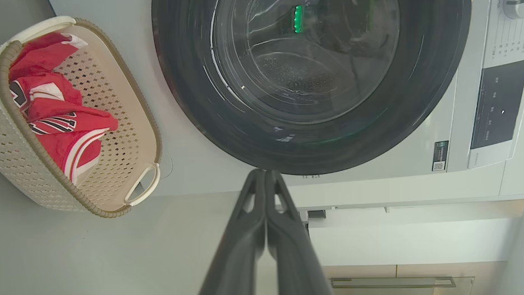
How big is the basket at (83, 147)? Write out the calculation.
Actual span ≈ 26.2 cm
Edge pixels: (6, 42), (129, 210)
Span in pixels = √((129 − 6)² + (210 − 42)²) = 208 px
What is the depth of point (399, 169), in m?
0.56
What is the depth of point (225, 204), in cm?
121.5
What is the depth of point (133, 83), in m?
0.51
